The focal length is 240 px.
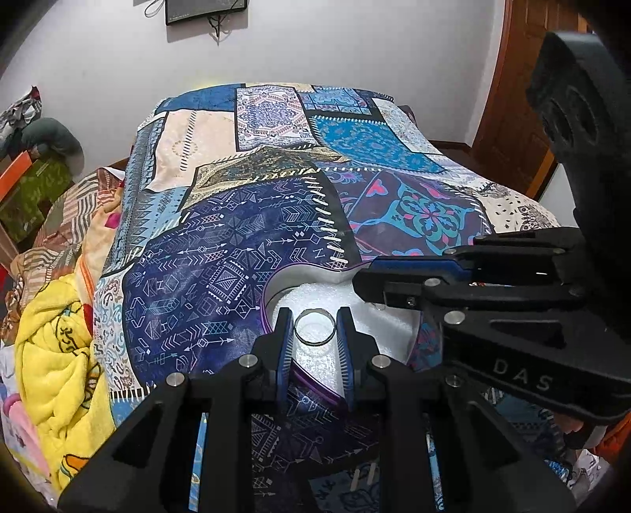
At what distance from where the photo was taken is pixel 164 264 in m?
0.18

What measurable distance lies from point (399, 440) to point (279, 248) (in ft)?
0.54

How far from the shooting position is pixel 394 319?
0.461 ft

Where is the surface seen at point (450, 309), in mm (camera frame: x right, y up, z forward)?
(48, -20, 77)

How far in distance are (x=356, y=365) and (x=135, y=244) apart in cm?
26.0

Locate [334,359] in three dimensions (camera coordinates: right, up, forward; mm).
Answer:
(9, -55, 120)

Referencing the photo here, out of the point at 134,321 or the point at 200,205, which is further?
the point at 200,205

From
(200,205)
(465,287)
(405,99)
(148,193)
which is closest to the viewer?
(465,287)

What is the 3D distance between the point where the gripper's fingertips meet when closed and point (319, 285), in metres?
0.03

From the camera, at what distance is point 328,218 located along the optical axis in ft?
0.71

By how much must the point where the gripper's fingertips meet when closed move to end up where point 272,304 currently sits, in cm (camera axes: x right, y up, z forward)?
(-2.7, 0.4, 1.8)

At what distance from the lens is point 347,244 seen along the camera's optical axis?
0.673 ft

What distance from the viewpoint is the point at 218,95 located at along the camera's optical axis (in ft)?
1.63

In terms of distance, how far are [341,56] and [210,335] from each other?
1.49m

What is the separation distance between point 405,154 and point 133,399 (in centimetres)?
61.7

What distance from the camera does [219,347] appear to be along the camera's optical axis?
14.0 centimetres

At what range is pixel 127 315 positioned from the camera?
0.15m

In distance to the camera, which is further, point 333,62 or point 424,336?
point 333,62

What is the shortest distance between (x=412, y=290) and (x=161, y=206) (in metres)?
0.29

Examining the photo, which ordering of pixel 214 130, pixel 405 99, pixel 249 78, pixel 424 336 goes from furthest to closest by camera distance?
pixel 405 99 > pixel 249 78 > pixel 214 130 > pixel 424 336

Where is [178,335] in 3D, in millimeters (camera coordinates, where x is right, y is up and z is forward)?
(-97, -57, 144)

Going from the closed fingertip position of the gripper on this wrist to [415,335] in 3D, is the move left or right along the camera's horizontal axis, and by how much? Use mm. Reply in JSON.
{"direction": "right", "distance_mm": 60}

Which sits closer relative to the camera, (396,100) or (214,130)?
(214,130)

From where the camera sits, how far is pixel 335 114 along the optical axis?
54.3 centimetres

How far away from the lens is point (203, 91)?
49.3 centimetres

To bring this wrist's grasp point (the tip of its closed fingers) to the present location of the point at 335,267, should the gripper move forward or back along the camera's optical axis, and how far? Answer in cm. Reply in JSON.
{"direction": "forward", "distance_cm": 6.4}

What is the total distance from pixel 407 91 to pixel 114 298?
5.908 ft
